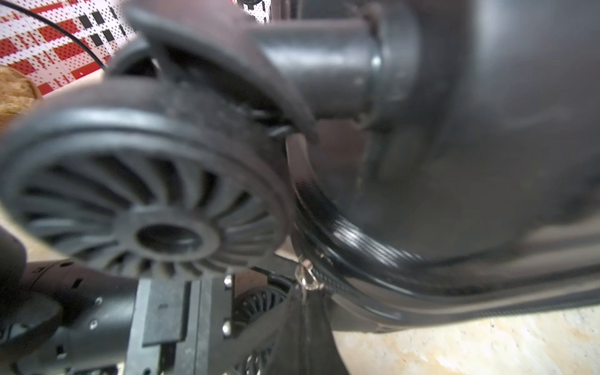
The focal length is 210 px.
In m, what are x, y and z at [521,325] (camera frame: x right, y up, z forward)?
(0.198, -0.116, 0.187)

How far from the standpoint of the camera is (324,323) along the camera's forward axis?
0.07m

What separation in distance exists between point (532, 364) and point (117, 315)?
301 mm

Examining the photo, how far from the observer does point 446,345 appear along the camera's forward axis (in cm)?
17.9

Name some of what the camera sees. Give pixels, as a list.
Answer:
- large wheel (146, 201)

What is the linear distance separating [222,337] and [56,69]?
776 mm

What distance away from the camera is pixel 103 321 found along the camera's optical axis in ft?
0.36

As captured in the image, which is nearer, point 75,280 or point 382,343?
point 75,280

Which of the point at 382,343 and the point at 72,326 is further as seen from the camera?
the point at 382,343

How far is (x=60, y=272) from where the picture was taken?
0.376 feet

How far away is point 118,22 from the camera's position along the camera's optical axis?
57.2 centimetres

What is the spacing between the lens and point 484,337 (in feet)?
0.59

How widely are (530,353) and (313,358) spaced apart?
0.23 metres

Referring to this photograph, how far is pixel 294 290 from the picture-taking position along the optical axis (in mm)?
93

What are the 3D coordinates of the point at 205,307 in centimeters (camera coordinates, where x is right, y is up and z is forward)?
(-4.9, -5.9, 11.0)

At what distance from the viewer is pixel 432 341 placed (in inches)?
7.10

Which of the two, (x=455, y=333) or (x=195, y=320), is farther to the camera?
(x=455, y=333)

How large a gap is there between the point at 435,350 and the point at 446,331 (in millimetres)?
20
